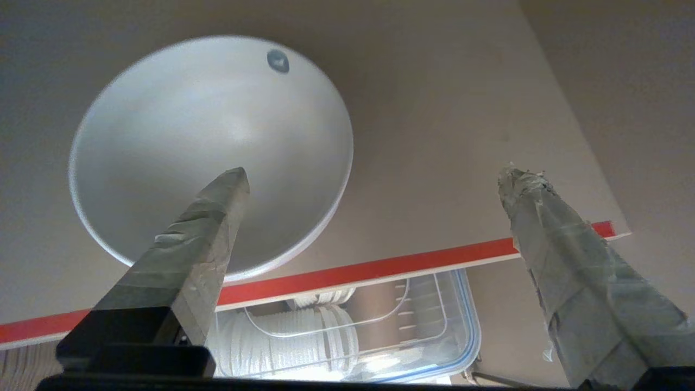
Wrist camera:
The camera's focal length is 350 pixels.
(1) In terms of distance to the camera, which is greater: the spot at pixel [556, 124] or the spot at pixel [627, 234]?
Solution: The spot at pixel [556, 124].
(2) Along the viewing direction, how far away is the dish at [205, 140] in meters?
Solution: Approx. 0.204 metres.
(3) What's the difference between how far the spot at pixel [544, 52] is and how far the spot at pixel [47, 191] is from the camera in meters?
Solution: Approx. 0.039 metres.
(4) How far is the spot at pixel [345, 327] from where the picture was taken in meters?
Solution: Approx. 0.382 metres.
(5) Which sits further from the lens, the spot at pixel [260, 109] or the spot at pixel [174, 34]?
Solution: The spot at pixel [174, 34].
